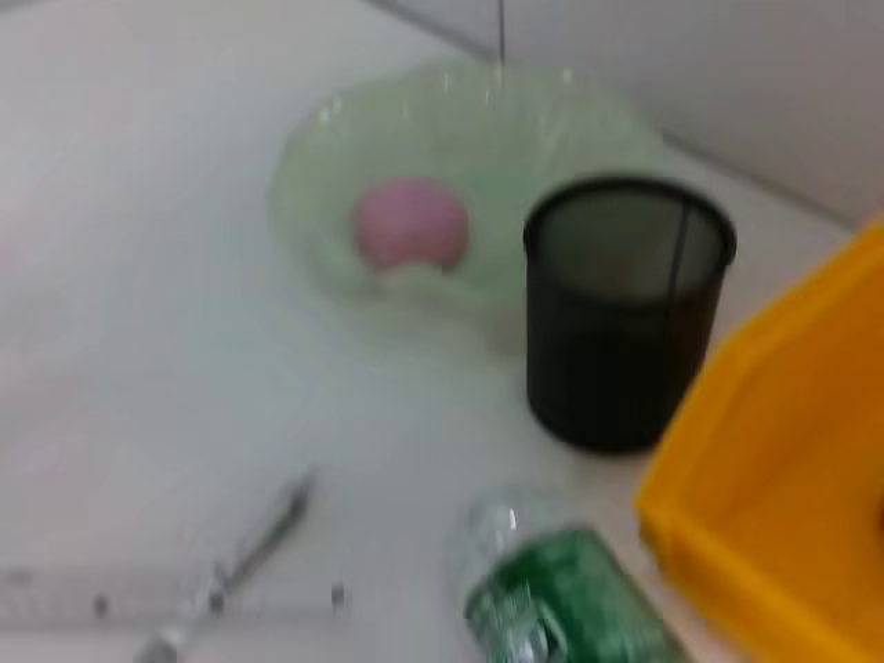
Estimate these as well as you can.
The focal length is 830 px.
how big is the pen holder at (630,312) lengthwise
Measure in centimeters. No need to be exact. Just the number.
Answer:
12
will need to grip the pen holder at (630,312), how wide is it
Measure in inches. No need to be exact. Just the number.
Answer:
3
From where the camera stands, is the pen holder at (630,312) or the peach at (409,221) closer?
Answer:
pen holder
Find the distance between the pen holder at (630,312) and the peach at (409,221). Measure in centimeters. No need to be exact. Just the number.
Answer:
17
